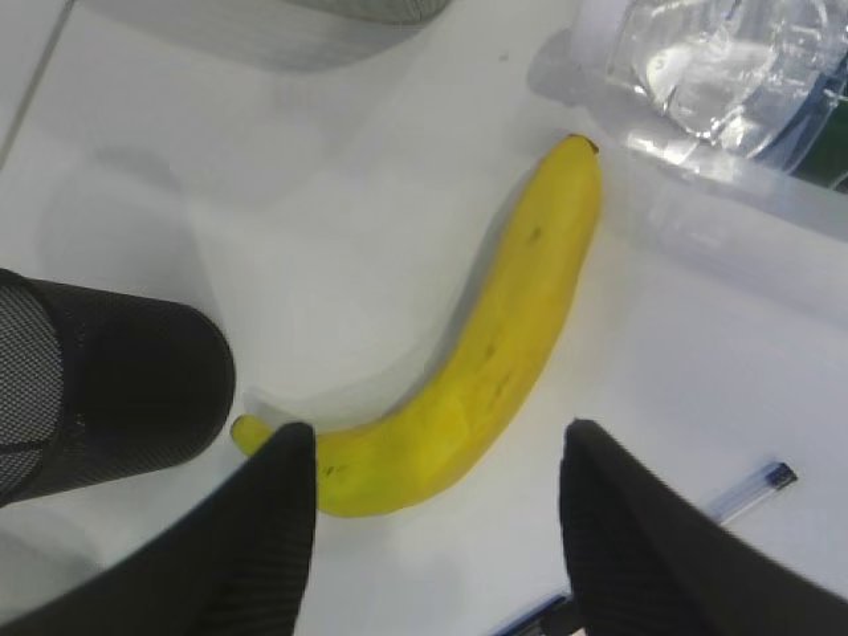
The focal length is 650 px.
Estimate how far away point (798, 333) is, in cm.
25.4
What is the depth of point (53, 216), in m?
0.340
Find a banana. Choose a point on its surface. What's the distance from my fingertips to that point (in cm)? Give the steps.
Where the fingertips would meet: pixel (437, 467), depth ≈ 12.0 cm
Banana: pixel (510, 345), depth ≈ 24.1 cm
Forward = object depth − fingertip depth = 24.1 − 12.0 = 12.1 cm
Right of the fingertips ≈ 2.9 cm
Down from the fingertips ≈ -1.4 cm
Distance = √(forward² + right² + down²) = √(12.1² + 2.9² + (-1.4)²) = 12.5 cm
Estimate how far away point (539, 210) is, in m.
0.249
